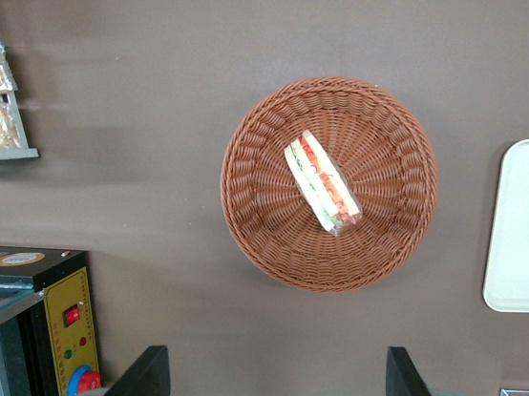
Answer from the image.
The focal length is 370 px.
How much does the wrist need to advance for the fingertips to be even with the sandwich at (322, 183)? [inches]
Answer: 12.1 in.
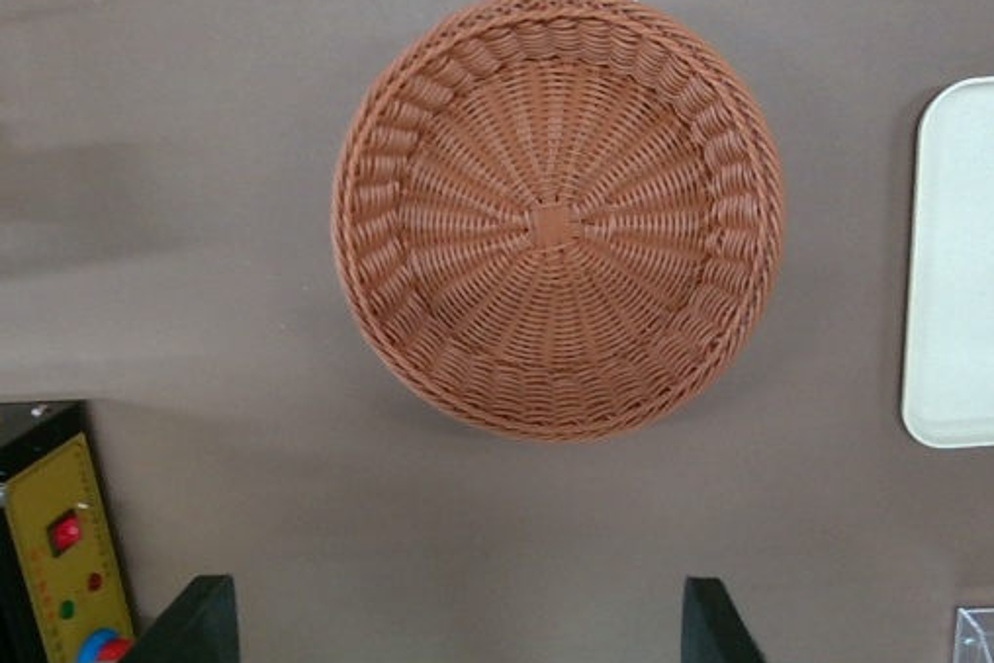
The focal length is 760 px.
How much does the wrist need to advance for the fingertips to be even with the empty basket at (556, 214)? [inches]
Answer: 15.2 in.
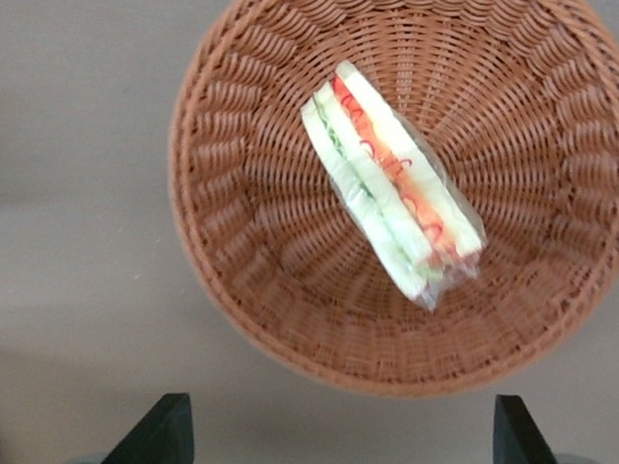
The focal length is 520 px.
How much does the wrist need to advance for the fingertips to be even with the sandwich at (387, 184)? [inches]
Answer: 4.5 in.
